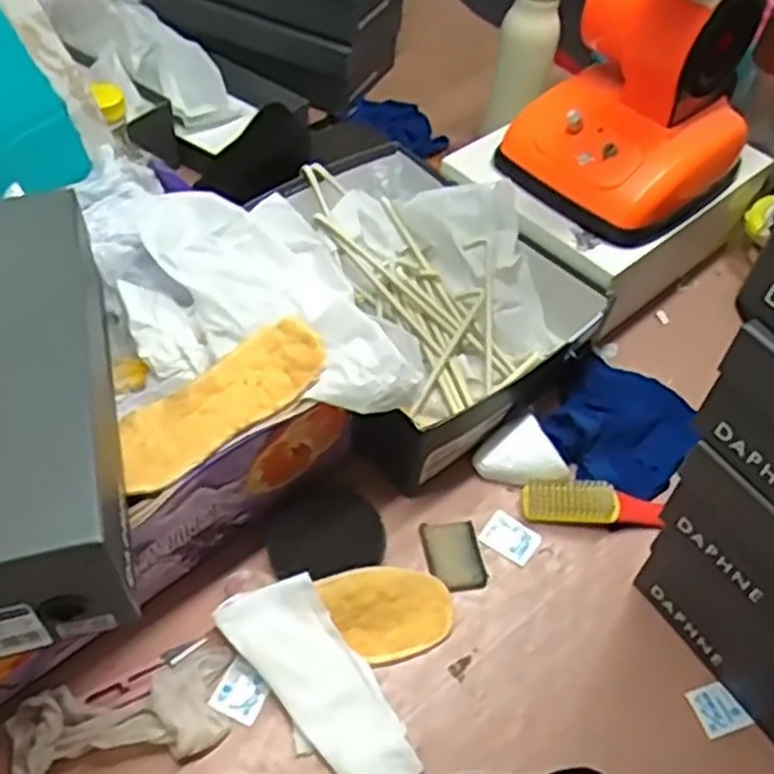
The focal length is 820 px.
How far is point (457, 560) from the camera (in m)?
0.674
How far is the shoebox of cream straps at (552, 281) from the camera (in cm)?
79.1
